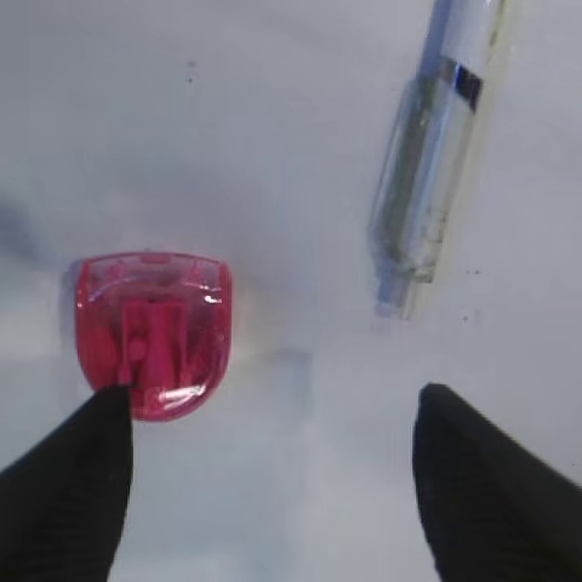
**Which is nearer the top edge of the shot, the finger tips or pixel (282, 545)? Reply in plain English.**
The finger tips are nearer the top of the shot than pixel (282, 545).

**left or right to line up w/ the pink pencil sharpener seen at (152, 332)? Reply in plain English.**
To grasp the pink pencil sharpener seen at (152, 332), the jaws have to slide left.

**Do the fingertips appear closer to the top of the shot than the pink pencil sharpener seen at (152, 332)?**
No.

